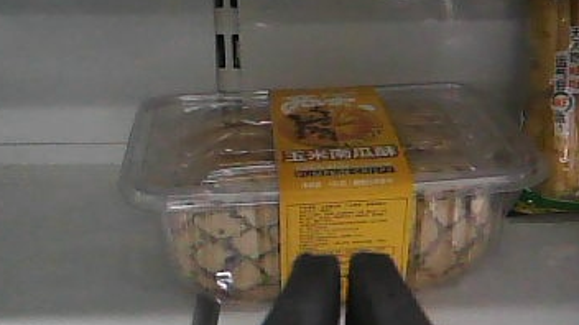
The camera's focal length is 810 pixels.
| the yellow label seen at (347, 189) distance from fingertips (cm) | 31.1 |
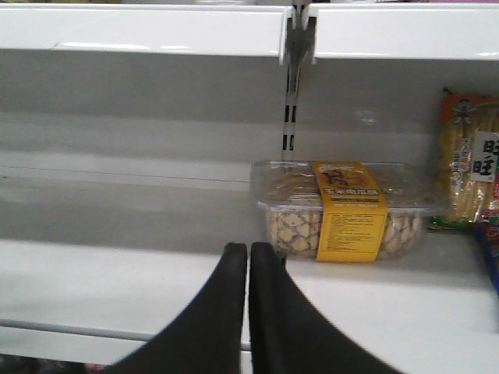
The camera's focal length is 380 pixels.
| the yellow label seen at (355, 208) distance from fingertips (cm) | 34.3 |
